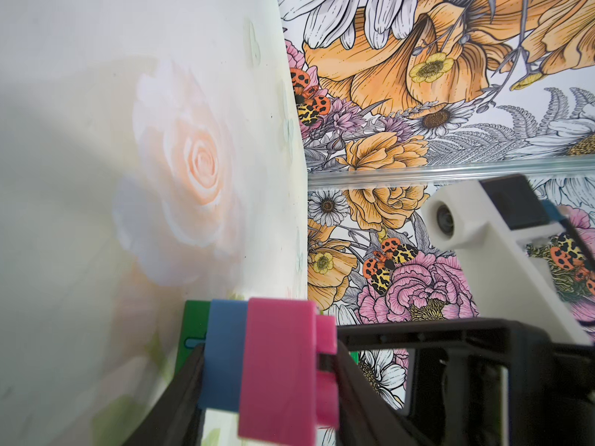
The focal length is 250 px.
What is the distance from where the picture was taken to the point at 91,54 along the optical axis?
5.6cm

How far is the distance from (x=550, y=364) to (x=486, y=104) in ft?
1.919

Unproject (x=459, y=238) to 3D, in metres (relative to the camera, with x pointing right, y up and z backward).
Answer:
(0.091, -0.008, -0.156)

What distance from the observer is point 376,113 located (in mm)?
561

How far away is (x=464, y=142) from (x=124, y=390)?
2.567 ft

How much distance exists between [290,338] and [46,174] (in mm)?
71

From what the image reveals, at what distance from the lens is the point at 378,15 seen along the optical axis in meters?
0.374

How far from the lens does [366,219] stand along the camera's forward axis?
77.5 centimetres

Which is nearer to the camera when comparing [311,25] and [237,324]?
[237,324]

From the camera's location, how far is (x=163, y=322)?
78 mm

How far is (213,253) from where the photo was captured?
0.116 metres

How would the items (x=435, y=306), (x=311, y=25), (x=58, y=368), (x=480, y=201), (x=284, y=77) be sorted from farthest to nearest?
(x=435, y=306) → (x=311, y=25) → (x=284, y=77) → (x=480, y=201) → (x=58, y=368)

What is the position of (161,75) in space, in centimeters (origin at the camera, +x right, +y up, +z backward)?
(-4.8, 4.9, -8.2)

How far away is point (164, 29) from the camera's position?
0.275 feet

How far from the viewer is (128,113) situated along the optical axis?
67mm

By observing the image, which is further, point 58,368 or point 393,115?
point 393,115

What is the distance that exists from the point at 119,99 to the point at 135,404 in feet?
0.263
